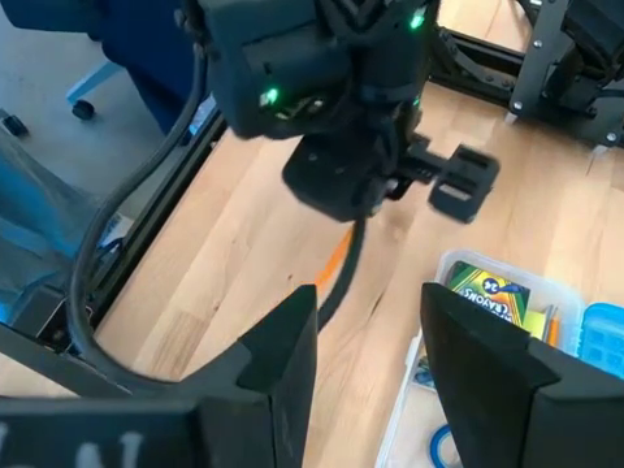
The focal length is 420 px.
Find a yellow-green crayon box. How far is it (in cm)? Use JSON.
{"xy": [479, 285], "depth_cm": 38.2}
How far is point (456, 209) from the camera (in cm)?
27.7
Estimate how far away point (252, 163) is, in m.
0.473
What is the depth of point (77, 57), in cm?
167.8
